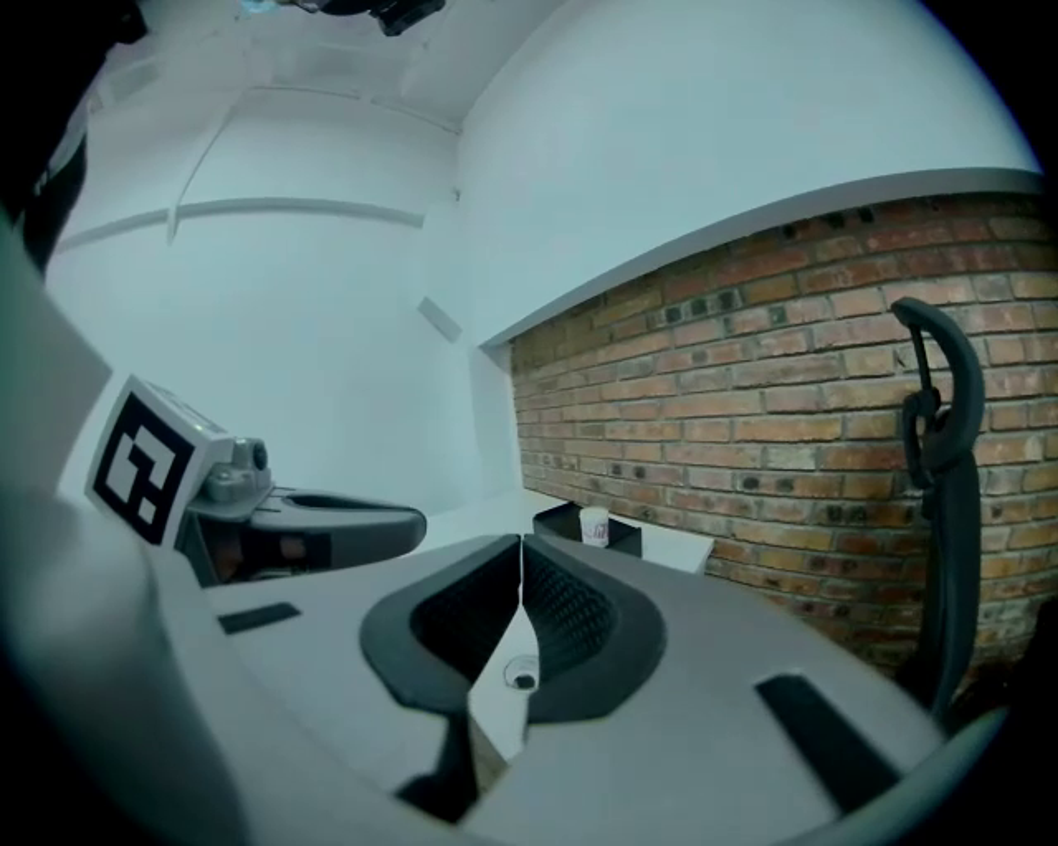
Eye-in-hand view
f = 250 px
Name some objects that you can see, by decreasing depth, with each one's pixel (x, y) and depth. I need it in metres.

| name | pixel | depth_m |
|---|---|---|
| black tray | [562, 521] | 0.610 |
| white paper cup | [594, 521] | 0.446 |

